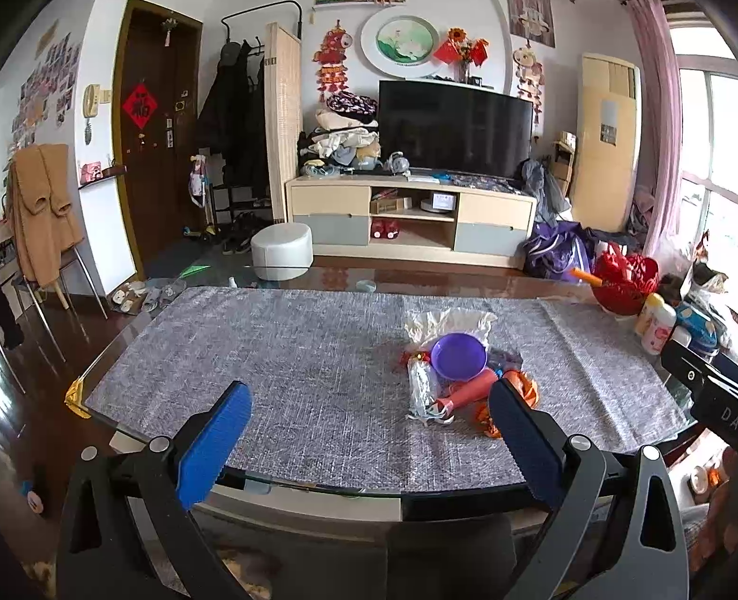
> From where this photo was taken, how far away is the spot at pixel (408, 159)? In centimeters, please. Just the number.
178.9
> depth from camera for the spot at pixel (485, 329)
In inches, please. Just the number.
15.7
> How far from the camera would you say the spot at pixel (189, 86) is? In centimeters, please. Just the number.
156.8
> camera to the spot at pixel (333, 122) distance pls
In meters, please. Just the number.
1.619
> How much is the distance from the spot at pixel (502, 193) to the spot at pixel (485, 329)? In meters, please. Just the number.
1.392
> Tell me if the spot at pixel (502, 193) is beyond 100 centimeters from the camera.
Yes.
